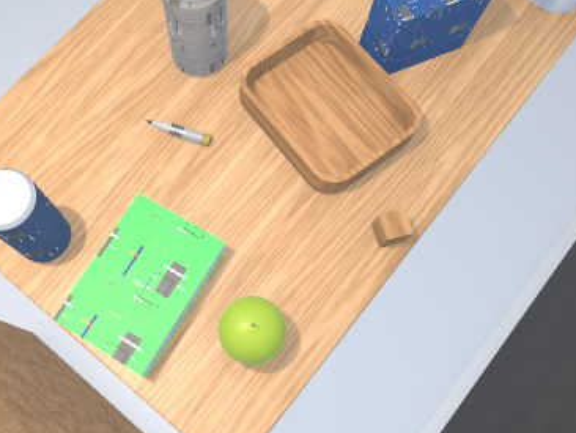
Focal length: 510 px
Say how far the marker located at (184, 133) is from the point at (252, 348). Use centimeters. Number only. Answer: 28
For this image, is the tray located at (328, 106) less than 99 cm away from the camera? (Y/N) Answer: Y
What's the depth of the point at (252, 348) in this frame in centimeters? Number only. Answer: 50
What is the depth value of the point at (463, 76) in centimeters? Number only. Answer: 71
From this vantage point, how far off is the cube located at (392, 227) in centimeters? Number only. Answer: 60
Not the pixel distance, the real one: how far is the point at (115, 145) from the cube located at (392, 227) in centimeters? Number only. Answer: 35
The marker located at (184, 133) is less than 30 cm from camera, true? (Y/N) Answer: N
